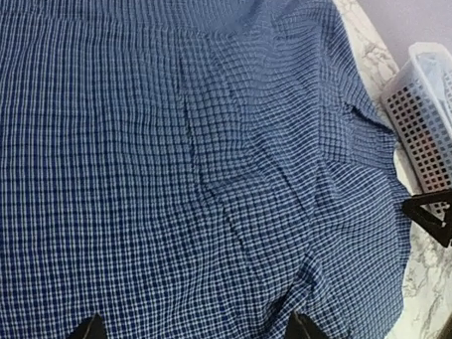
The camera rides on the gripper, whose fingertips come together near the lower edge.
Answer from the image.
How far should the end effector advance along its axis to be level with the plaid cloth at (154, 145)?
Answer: Looks like 21 cm.
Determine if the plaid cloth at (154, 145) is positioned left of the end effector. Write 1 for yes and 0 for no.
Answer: 1
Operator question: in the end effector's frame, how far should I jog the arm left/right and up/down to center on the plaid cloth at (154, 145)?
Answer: Shift 4 cm to the left and 2 cm down.
